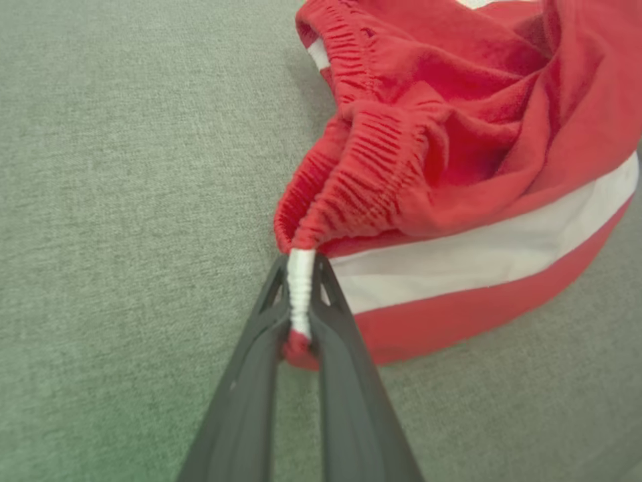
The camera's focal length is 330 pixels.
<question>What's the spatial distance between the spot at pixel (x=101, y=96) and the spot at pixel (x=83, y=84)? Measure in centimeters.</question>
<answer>Approx. 1.4 cm</answer>
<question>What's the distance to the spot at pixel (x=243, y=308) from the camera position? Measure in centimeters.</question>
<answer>Approx. 11.0 cm</answer>
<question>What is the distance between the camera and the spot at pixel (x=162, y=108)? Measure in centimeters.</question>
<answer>Approx. 15.3 cm</answer>
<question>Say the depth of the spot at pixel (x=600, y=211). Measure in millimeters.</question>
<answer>Approx. 173 mm</answer>
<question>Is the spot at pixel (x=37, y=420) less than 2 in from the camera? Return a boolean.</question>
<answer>False</answer>
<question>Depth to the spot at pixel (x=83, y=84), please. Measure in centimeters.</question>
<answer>Approx. 15.1 cm</answer>
